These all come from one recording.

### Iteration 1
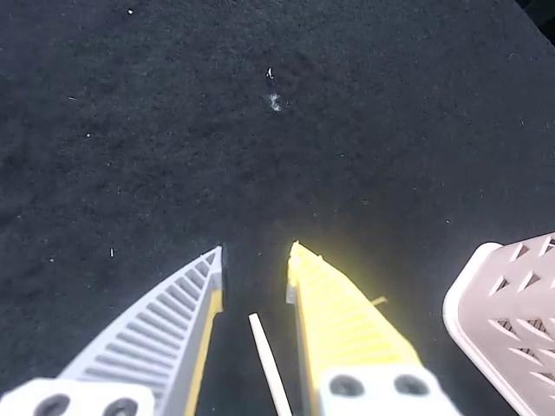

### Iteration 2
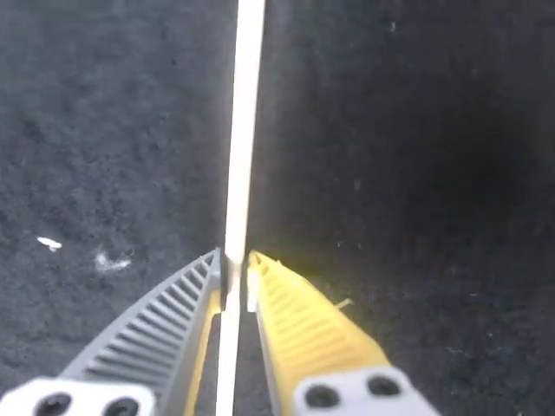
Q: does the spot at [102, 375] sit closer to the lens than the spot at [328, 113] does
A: yep
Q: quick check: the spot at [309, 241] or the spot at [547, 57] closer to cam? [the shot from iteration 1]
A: spot at [309, 241]
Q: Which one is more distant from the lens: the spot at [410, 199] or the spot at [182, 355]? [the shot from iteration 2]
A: spot at [410, 199]
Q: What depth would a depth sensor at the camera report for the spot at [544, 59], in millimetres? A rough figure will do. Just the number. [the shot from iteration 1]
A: 335
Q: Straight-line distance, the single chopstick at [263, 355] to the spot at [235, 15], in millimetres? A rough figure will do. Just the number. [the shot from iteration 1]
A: 188
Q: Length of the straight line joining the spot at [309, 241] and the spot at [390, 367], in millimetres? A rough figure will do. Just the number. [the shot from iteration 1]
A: 126
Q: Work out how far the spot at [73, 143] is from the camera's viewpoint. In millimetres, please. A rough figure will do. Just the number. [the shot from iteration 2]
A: 122
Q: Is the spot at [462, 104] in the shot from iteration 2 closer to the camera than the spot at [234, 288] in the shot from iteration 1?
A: yep
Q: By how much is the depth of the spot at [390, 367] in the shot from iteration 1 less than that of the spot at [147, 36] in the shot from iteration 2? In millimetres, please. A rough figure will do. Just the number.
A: 30
